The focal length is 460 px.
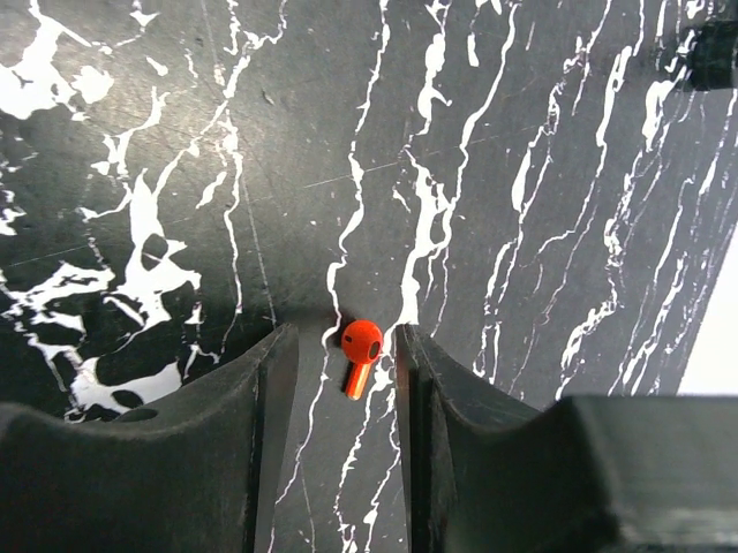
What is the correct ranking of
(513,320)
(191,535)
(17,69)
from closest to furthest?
(191,535)
(17,69)
(513,320)

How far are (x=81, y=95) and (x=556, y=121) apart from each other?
0.632ft

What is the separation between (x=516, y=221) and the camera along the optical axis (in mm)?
214

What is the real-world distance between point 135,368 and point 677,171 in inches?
13.81

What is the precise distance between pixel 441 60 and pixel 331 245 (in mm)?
78

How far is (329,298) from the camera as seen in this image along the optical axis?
6.28 inches

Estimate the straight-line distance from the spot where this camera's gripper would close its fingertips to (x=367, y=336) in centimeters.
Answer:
1.4

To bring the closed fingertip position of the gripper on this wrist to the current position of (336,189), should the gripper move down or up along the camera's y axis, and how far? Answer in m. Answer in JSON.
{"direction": "up", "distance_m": 0.047}

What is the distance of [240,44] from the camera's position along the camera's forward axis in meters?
0.12

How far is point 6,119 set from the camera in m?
0.10

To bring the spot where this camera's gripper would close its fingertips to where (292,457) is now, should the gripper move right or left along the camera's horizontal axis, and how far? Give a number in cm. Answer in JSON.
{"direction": "left", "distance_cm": 2.1}

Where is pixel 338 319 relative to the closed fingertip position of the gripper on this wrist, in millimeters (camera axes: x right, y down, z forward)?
(-3, -3, 15)

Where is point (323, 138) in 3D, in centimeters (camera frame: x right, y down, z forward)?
(-1.5, -4.5, 14.3)

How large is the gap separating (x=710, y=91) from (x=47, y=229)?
39.4cm

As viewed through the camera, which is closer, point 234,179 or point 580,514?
point 580,514

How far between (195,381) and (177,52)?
3.19 inches

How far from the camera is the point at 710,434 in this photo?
0.03 m

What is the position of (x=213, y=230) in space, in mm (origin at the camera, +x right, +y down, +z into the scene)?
(-44, -14, 129)

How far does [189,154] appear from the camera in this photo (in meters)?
0.12

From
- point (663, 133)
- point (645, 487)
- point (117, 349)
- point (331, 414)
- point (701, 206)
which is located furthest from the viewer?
point (701, 206)

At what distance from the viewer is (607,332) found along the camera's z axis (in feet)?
1.01

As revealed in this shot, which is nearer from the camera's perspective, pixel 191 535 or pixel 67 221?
pixel 191 535

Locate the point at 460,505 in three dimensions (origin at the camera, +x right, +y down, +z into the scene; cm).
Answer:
(1.3, 3.2, 6.3)

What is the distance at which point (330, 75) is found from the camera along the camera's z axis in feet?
0.45

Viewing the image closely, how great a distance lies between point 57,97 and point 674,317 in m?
0.44

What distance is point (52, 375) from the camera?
113 millimetres
